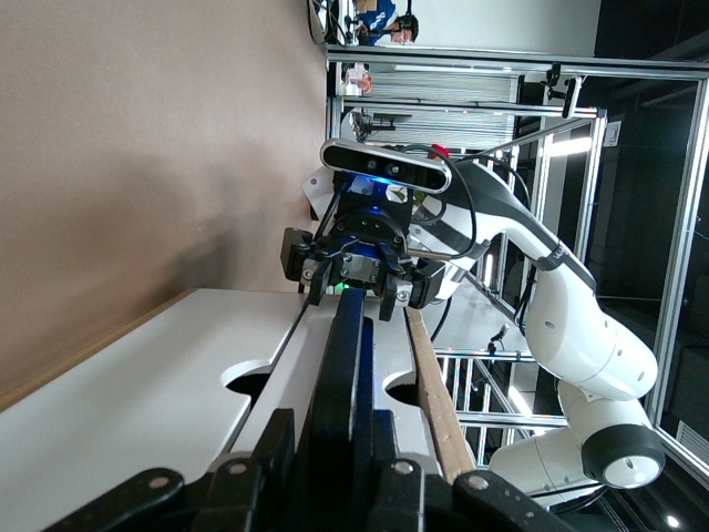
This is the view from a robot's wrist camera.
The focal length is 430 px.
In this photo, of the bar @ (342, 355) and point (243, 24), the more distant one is point (243, 24).
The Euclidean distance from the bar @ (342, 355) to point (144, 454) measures 8 centimeters.
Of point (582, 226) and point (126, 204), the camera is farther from point (582, 226).
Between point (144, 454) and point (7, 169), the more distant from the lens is point (7, 169).
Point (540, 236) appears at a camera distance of 56 centimeters.
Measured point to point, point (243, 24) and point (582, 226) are 192 centimeters apart.
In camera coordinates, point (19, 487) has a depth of 15 centimeters.
